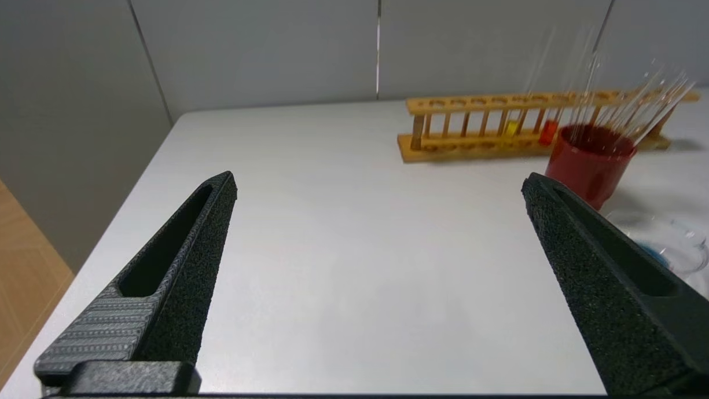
Where along the depth axis is point (449, 273), counting from the camera in centimeters?
39.2

Tell me if point (695, 267) is nearer to the camera than 70 cm. True or false?
True.

What's the camera's distance to point (702, 219) in centimeters?
45.1

point (673, 343) vs point (98, 169), which is further away
point (98, 169)

What's the distance from my viewpoint to point (360, 235) in centimeters?
44.0

the depth at point (692, 208) in centimeters?
46.3

What's the straight distance from point (673, 343) over to point (692, 208) in centimeters?
53.6

